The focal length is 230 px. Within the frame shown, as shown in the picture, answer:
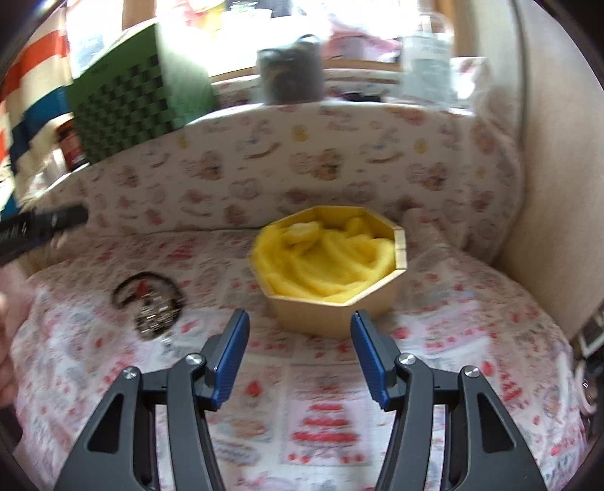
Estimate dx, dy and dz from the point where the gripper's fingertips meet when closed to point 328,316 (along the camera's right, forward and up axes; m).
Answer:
(0.017, 0.013, -0.002)

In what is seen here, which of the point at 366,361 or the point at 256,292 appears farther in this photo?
the point at 256,292

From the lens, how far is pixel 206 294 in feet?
0.671

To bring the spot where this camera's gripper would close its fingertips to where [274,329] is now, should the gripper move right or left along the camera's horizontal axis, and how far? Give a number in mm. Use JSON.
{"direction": "left", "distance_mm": 22}

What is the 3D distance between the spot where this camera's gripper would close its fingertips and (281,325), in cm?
4.6

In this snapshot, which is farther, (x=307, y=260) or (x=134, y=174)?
(x=134, y=174)

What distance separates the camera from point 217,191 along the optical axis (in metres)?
0.260

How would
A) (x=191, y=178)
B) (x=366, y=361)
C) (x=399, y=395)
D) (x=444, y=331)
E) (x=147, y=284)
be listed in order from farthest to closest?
(x=191, y=178) → (x=147, y=284) → (x=444, y=331) → (x=366, y=361) → (x=399, y=395)

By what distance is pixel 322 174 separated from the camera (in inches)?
9.50

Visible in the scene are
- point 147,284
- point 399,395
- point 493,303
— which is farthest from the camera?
point 147,284

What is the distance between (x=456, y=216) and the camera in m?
0.233

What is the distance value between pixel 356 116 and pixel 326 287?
0.167 meters

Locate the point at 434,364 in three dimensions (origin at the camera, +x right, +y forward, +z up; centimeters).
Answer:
(9.9, 13.6, -8.1)

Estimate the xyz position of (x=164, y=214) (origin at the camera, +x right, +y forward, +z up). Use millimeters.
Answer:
(-194, 286, 58)

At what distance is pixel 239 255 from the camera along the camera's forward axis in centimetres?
24.3

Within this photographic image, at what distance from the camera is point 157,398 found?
0.197ft

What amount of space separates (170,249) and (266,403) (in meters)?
0.228

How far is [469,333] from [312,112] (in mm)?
241

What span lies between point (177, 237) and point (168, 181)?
0.081 meters

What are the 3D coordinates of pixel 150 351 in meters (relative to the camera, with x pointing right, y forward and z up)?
(-0.131, 0.158, -0.084)

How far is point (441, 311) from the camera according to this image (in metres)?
0.165

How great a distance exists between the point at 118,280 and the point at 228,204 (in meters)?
0.179

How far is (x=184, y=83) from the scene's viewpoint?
179 mm

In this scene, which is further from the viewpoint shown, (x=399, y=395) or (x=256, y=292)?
(x=256, y=292)

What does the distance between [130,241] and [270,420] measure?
334mm

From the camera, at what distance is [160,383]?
2.51 inches

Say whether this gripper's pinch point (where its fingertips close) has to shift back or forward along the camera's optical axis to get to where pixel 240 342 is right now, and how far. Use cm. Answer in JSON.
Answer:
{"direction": "back", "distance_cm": 3.2}
